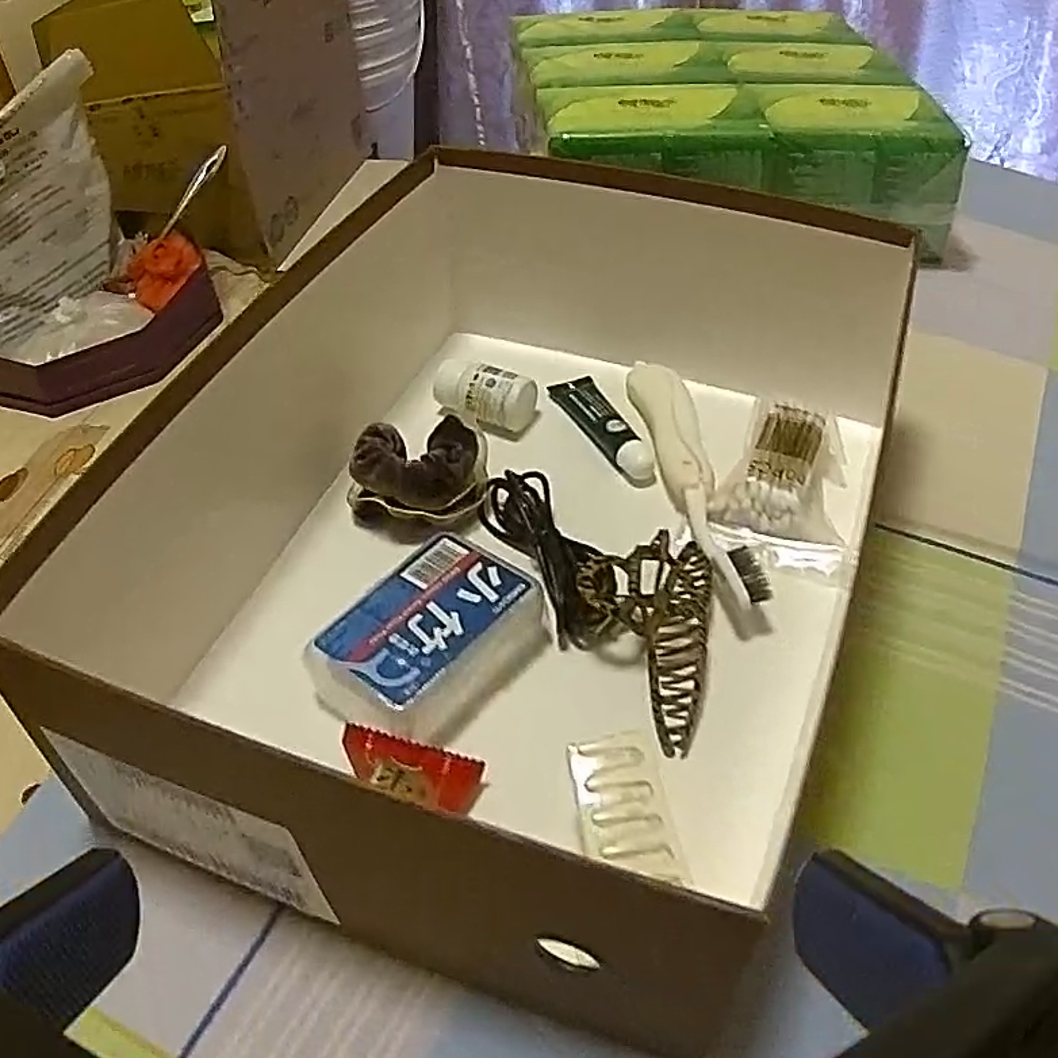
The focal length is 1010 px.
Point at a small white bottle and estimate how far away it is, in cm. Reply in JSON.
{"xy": [487, 395], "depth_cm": 48.9}
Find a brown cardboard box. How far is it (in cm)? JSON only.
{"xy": [276, 96], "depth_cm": 118.4}
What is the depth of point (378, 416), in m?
0.52
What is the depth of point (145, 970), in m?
0.33
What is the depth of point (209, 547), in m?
0.40
